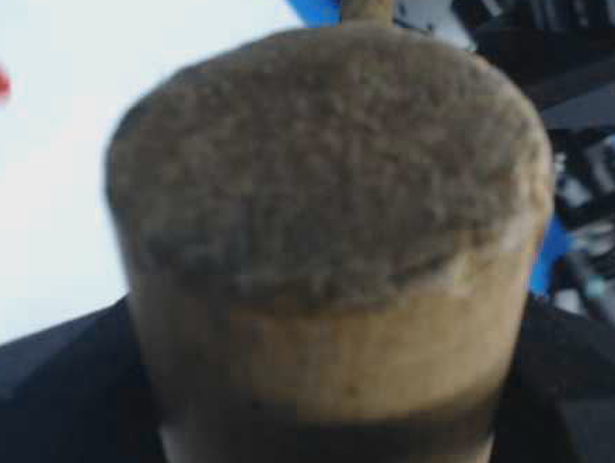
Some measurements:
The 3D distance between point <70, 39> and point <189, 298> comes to 0.387 m.
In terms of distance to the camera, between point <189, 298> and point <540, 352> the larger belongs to point <540, 352>.
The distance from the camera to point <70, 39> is 0.432 m.
